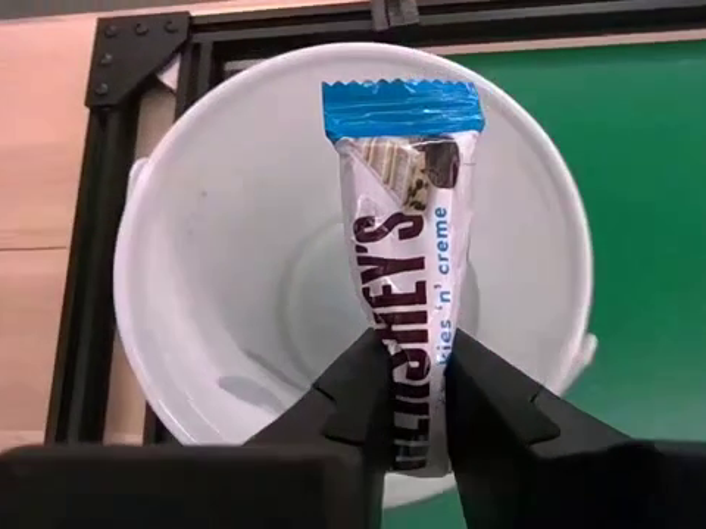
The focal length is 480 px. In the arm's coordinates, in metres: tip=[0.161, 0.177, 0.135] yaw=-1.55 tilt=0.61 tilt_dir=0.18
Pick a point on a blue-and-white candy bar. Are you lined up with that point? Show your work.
Blue-and-white candy bar: at (402, 234)
Spot straight below the gripper: (419, 351)
Gap right in the image ≈ -0.001 m
Gap up in the image ≈ 0.017 m
Image right, in the arm's axes = (cos(yaw), sin(yaw)) = (cos(-1.55), sin(-1.55)) = (0.021, -1.000)
Image up, in the arm's axes = (-sin(yaw), cos(yaw)) = (1.000, 0.021)
Move = gap right * image right + gap up * image up = -0.001 * (0.021, -1.000) + 0.017 * (1.000, 0.021) = (0.017, 0.001) m
Target = tip + move = (0.161, 0.177) + (0.017, 0.001) = (0.178, 0.178) m
Distance to move = sqrt(0.017^2 + 0.001^2) = 0.017 m
Lined up (within 0.02 m)? 0.017 < 0.02, so yes
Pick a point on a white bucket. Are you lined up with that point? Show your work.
White bucket: at (196, 265)
Spot straight below the gripper: (419, 351)
Gap right in the image ≈ -0.081 m
Gap up in the image ≈ 0.037 m
Image right, in the arm's axes = (cos(yaw), sin(yaw)) = (cos(-1.55), sin(-1.55)) = (0.021, -1.000)
Image up, in the arm's axes = (-sin(yaw), cos(yaw)) = (1.000, 0.021)
Move = gap right * image right + gap up * image up = -0.081 * (0.021, -1.000) + 0.037 * (1.000, 0.021) = (0.035, 0.082) m
Target = tip + move = (0.161, 0.177) + (0.035, 0.082) = (0.196, 0.259) m
Distance to move = sqrt(0.035^2 + 0.082^2) = 0.089 m
Lined up (within 0.02 m)? 0.089 >= 0.02, so no
